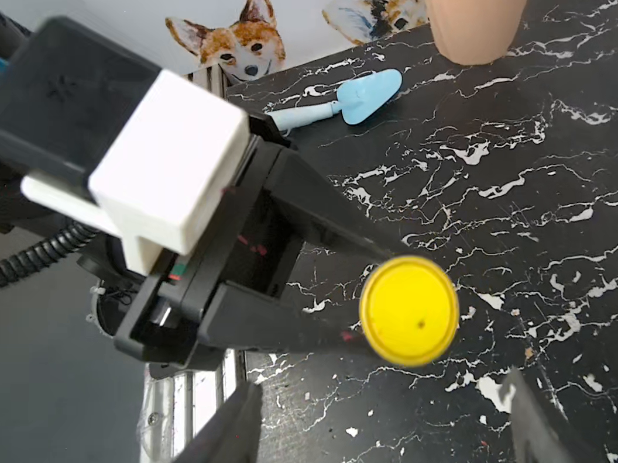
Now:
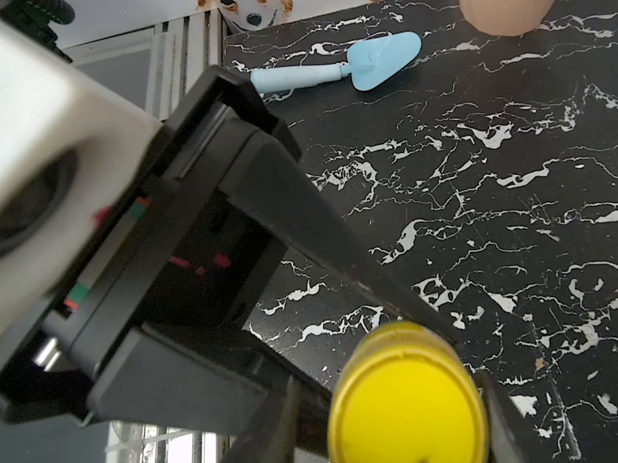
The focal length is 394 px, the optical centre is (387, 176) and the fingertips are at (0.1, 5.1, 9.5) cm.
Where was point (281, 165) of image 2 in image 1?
[308, 168]
